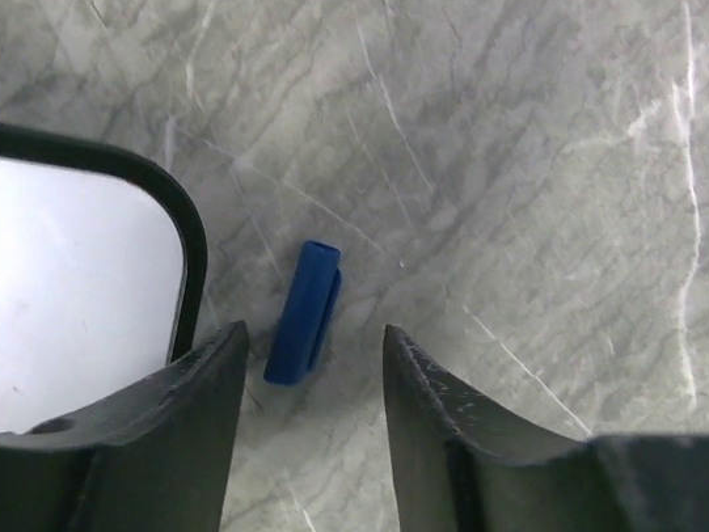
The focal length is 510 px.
### Need depth of pixel [536, 387] from the camera.
17.3 cm

### Estimate the distance from the camera to pixel [455, 473].
6.1 cm

### What is the Euclidean distance between pixel [536, 387] and pixel [75, 313]?
14.1 cm

### Give the 3D distance separating pixel [8, 153] and pixel [395, 275].
10.3 cm

### Based on this photo, what's the distance between pixel [244, 237] and pixel [455, 473]?
10.1 cm

